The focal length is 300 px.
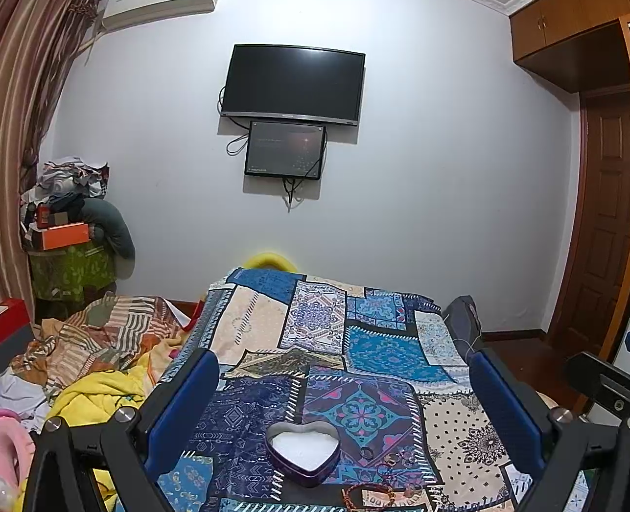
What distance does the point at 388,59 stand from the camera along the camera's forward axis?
1429mm

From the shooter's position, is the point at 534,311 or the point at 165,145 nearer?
the point at 165,145

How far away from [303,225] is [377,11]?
1.409 meters

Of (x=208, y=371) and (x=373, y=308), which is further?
(x=373, y=308)

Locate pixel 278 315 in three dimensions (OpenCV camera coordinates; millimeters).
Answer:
(-103, 168, 834)

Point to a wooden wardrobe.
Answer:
(588, 4)

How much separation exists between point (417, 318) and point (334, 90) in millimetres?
1201

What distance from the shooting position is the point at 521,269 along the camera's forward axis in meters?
1.751

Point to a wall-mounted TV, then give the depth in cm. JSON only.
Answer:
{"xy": [293, 85], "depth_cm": 139.1}

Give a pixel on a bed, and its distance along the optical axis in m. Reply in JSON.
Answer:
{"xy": [324, 342], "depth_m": 0.769}

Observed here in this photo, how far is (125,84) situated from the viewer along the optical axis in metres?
1.378

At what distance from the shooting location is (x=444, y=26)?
4.494ft

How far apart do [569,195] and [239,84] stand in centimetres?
236.7

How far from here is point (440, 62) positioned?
4.703 feet

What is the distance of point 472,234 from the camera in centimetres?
167.5

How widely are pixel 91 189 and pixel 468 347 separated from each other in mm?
2270

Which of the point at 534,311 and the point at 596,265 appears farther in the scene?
the point at 534,311

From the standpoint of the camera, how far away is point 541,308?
1842 millimetres

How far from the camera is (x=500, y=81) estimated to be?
4.780 ft

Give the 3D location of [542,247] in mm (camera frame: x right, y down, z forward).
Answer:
(1633, -73, 1722)
